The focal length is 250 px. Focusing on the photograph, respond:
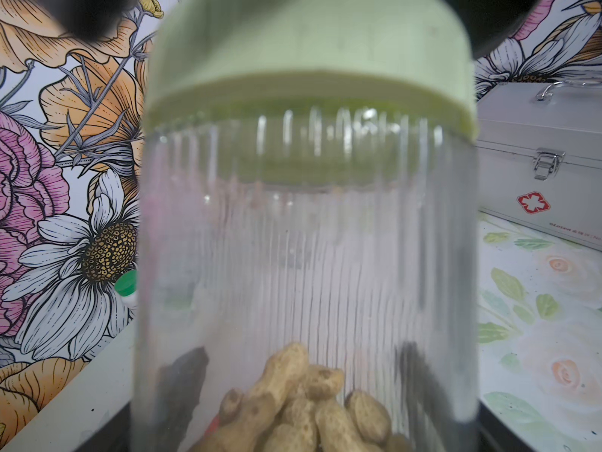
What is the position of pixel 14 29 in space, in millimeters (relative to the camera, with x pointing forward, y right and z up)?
(326, -368, 236)

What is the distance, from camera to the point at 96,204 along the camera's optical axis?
0.431 meters

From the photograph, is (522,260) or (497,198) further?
(497,198)

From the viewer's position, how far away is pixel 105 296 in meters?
0.470

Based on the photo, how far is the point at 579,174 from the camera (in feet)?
1.077

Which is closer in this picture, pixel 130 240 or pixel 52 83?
pixel 52 83

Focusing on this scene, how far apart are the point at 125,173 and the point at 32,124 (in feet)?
0.406

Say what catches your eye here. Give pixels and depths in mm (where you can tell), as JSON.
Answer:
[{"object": "metal first-aid case", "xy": [578, 164], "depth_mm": 324}, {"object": "ribbed clear jar", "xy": [305, 254]}]

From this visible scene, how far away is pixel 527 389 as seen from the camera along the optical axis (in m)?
0.279

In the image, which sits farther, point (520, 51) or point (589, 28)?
point (520, 51)

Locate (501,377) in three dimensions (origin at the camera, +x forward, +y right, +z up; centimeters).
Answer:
(29.3, 23.3, -16.4)

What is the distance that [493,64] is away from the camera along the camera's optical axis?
0.472 meters

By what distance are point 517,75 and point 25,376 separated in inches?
37.65

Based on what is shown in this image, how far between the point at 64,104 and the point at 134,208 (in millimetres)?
175

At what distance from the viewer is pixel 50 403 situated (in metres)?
0.422

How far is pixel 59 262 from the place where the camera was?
0.408 m

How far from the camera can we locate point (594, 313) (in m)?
0.311

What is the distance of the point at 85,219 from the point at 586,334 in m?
0.718
